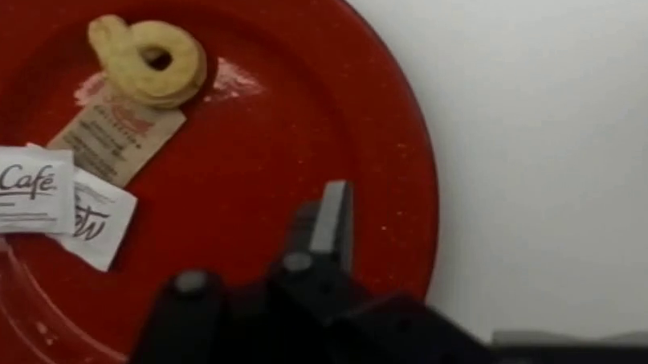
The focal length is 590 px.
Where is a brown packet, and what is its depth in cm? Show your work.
Position in the image: (119, 141)
Opposite edges: (87, 103), (147, 161)
Apparent size = sqrt((147 - 87)^2 + (161 - 103)^2) = 83 px
Actual size: about 4.2 cm
Depth = focal length * actual size / apparent size = 590 * 4.2 / 83 = 29.9 cm
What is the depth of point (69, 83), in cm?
29.6
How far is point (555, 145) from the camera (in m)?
0.290
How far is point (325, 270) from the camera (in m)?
0.115
